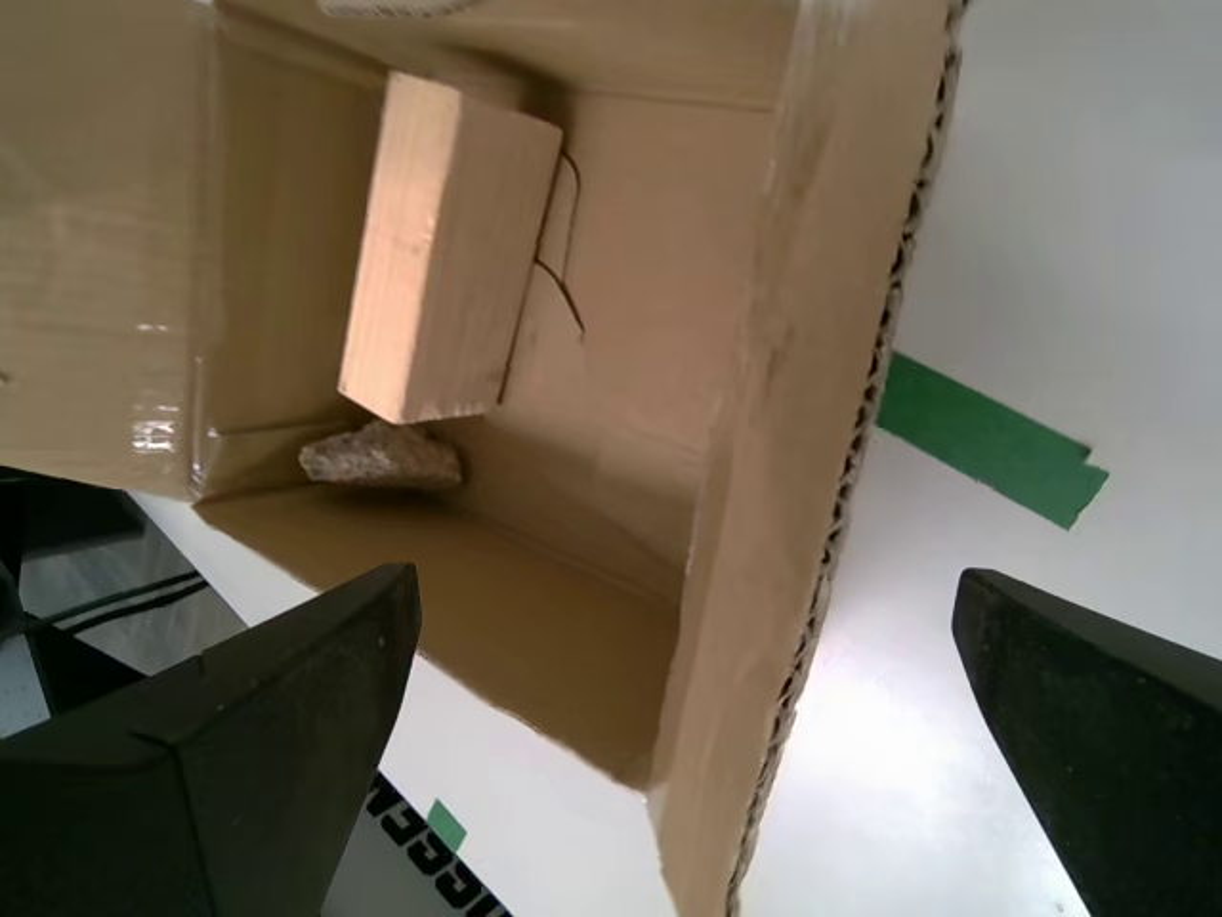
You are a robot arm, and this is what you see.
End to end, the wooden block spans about 118 mm.
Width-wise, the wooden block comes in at 66 mm.
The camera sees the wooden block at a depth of 262 mm.
